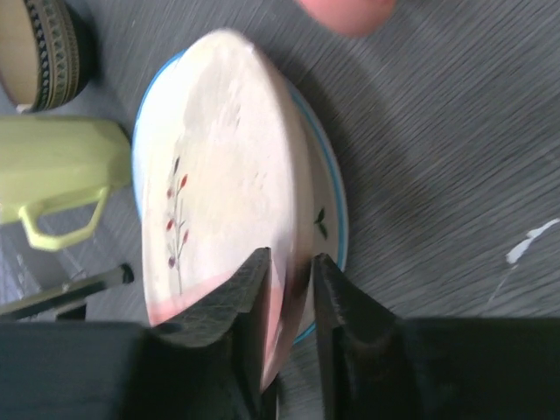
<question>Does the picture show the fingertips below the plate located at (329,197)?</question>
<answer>yes</answer>
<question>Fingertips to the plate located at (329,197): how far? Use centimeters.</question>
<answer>around 5.6 cm</answer>
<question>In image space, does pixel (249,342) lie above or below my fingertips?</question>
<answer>below</answer>
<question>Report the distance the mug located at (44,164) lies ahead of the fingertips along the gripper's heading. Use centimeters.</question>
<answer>around 12.5 cm</answer>
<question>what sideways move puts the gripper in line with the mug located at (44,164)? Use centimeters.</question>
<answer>left: 18.5 cm</answer>
